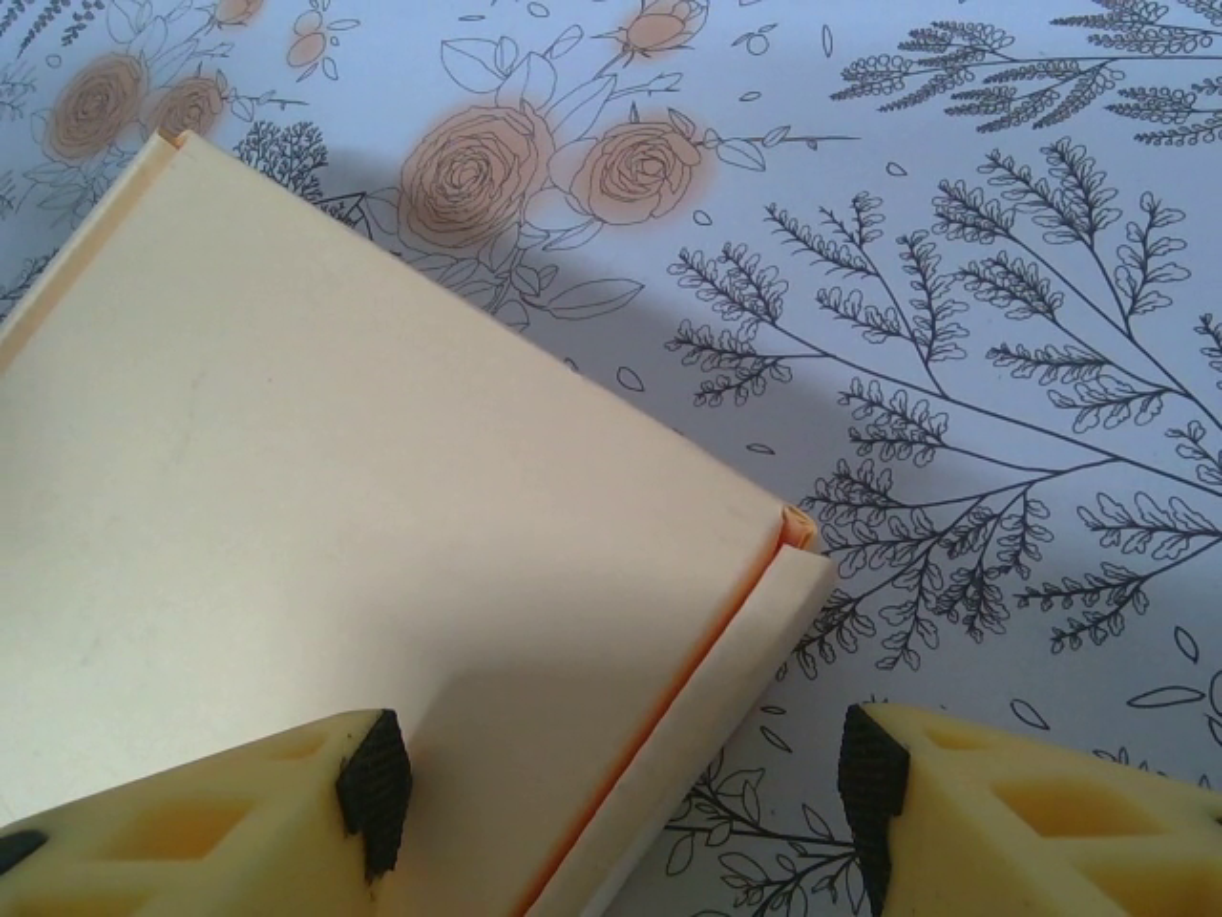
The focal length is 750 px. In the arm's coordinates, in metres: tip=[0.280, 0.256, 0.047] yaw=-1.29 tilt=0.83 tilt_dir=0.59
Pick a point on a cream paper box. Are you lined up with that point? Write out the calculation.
Cream paper box: at (302, 495)
Spot straight below the gripper: (626, 742)
Gap right in the image ~ -0.047 m
Gap up in the image ~ 0.035 m
Image right, in the arm's axes = (cos(yaw), sin(yaw)) = (cos(-1.29), sin(-1.29)) = (0.277, -0.961)
Image up, in the arm's axes = (-sin(yaw), cos(yaw)) = (0.961, 0.277)
Move = gap right * image right + gap up * image up = -0.047 * (0.277, -0.961) + 0.035 * (0.961, 0.277) = (0.021, 0.055) m
New position = tip + move = (0.280, 0.256) + (0.021, 0.055) = (0.301, 0.311) m
Length of the move = sqrt(0.021**2 + 0.055**2) = 0.059 m
Lined up (within 0.02 m)? 0.059 >= 0.02, so no
